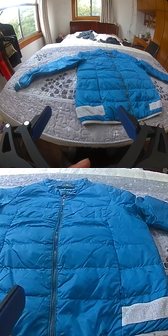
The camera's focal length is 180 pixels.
Question: Which object, point (4, 271) or point (116, 242), has more distance to the camera? Tell me briefly.
Answer: Probably point (116, 242).

Question: The blue quilted jacket at (65, 251) — depth? (in cm) Tell me briefly.
Answer: 29.0cm from the camera.

Question: I'm checking: point (103, 188) further than 84cm from the camera? Reply YES or NO.
Answer: NO

Question: How far does the camera sit from point (29, 322)? (in cm) Tell me briefly.
Answer: Depth: 21.4cm.

Question: how far away is point (70, 223) from the camera in this shot
(in cm) Tell me briefly.
Answer: 35.7cm or so.

Question: Does point (156, 258) lie beyond 70cm of the camera? Reply YES or NO.
Answer: NO

Question: In this picture, how far from the camera is point (40, 249)? (in cm) Answer in a sentence.
Answer: It's roughly 29.9cm from the lens.

